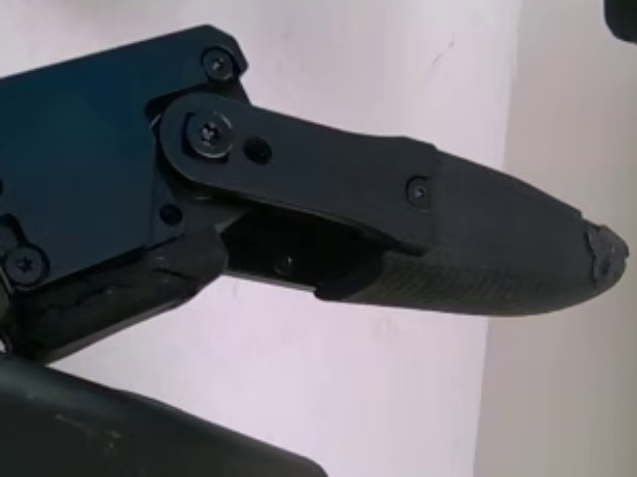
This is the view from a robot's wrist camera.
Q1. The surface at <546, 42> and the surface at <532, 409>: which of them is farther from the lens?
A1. The surface at <546, 42>

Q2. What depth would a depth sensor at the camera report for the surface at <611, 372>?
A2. Roughly 0.919 meters

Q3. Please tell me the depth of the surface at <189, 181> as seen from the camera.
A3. Roughly 0.087 meters

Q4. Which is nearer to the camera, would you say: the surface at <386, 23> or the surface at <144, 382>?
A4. The surface at <144, 382>

